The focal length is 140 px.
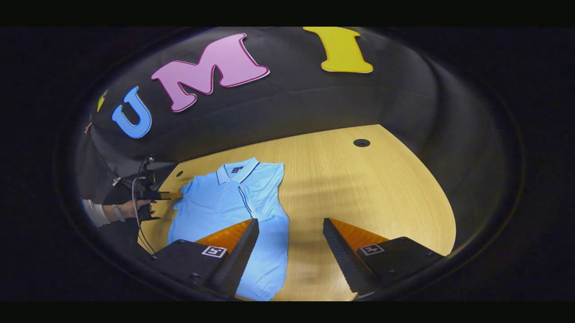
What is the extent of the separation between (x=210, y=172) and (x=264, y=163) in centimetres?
25.8

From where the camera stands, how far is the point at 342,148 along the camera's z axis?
42.9 cm

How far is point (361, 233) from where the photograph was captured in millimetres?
97

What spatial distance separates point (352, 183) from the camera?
0.317m

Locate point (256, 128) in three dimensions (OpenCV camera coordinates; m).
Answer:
(-0.126, -0.202, 0.517)

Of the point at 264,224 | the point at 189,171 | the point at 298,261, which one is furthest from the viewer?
the point at 189,171

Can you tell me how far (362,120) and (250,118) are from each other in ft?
1.547

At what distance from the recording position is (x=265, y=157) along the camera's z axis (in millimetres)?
493

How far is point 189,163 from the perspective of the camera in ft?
2.112

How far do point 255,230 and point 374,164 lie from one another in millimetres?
371

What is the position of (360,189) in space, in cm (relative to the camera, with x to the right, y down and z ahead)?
(18.0, 4.8, 29.8)

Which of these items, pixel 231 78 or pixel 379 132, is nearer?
pixel 231 78

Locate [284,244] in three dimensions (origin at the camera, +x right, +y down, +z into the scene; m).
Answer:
(-0.007, 0.172, 0.245)

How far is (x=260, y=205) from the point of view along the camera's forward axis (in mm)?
333

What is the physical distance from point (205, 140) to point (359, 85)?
27.68 inches

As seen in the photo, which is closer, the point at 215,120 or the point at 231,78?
the point at 231,78

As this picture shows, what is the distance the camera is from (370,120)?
19.01 inches

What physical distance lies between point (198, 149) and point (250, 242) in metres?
0.675

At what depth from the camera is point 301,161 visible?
0.426 meters

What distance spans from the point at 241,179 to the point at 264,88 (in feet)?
1.166

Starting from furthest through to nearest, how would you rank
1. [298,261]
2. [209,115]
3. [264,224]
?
[209,115]
[264,224]
[298,261]

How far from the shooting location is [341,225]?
12.0 centimetres

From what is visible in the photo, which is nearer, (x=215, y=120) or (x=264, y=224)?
(x=264, y=224)
